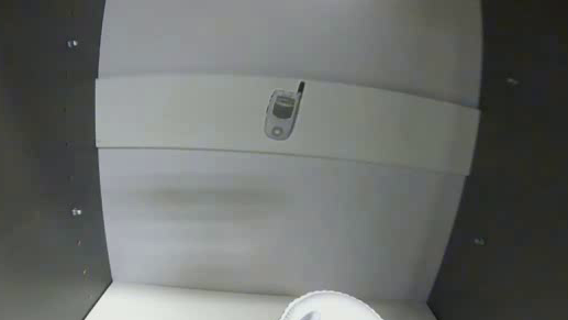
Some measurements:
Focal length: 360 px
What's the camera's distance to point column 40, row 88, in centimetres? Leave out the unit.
20.1
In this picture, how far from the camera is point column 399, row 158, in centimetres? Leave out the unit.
30.6
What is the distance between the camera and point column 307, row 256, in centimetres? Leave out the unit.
32.6
